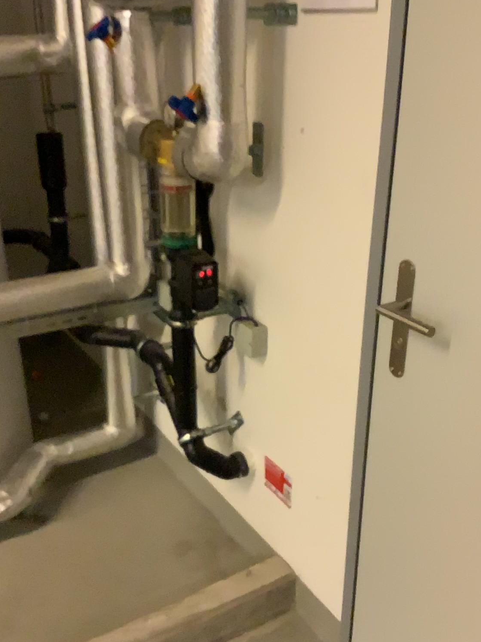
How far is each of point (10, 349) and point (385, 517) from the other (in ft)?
4.72

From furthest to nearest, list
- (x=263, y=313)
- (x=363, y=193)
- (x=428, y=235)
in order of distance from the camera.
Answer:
1. (x=263, y=313)
2. (x=363, y=193)
3. (x=428, y=235)

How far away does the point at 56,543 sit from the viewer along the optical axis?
84.2 inches

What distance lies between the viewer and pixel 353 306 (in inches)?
56.4

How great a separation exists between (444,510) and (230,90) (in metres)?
0.94

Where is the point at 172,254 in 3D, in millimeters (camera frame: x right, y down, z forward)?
(-164, -158, 1681)

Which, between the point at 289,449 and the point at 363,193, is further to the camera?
the point at 289,449

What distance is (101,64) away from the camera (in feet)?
6.28

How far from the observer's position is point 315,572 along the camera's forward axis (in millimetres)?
1775

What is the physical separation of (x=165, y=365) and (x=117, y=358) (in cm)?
53

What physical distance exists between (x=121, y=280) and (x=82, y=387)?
3.55 feet

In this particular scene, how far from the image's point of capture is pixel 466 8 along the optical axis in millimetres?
1032

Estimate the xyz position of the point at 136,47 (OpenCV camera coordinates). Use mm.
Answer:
(-252, -664, 1710)

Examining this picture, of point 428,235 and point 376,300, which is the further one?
point 376,300

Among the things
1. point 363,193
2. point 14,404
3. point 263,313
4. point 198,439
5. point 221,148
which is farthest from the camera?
point 14,404

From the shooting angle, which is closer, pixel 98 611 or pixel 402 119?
pixel 402 119

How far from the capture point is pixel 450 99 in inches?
42.9

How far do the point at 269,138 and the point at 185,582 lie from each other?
4.15ft

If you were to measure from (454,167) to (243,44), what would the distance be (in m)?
0.58

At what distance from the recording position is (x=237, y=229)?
1775 mm

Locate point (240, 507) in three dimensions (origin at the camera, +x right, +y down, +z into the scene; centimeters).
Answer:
(0, 56, 209)

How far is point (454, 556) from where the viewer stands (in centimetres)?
129

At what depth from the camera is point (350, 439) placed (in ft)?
5.03
